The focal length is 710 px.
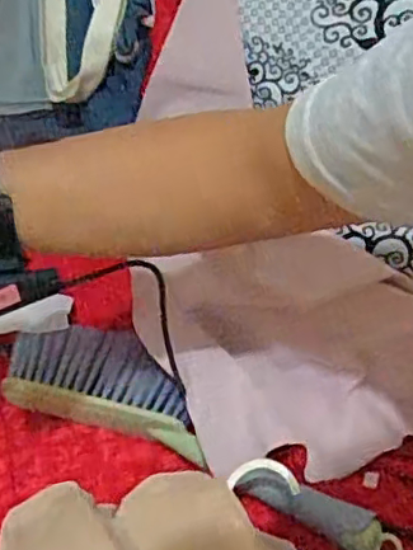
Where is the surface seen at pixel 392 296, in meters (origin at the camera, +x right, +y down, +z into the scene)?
(0.158, 0.017, 0.607)

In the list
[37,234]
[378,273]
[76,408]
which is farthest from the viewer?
[76,408]

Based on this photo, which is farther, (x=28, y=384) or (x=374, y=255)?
(x=28, y=384)

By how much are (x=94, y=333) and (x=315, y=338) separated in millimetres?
226

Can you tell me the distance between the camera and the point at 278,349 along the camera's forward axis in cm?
63.3

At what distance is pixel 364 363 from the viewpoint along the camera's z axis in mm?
616

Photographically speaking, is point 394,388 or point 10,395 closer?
point 394,388

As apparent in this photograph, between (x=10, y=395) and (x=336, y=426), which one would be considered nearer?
(x=336, y=426)

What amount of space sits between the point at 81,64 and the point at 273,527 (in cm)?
43.2

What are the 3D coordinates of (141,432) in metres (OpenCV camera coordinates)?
(-0.056, 0.135, 0.647)

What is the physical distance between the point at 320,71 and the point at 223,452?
33.5cm

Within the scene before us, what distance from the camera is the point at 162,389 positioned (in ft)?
2.11

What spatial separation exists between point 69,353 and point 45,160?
0.31 metres

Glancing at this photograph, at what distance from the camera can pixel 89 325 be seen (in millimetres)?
723

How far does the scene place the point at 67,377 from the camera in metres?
0.68

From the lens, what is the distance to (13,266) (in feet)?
1.48

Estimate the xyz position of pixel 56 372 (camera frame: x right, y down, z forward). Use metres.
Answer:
(-0.141, 0.089, 0.692)

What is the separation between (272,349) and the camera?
24.95 inches

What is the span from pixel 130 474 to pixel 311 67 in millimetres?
387

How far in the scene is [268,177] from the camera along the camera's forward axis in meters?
0.44

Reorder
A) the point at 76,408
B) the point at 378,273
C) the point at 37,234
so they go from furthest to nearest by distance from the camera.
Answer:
the point at 76,408 → the point at 378,273 → the point at 37,234

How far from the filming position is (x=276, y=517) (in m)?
0.57

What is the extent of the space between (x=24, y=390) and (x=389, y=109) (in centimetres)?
46.4
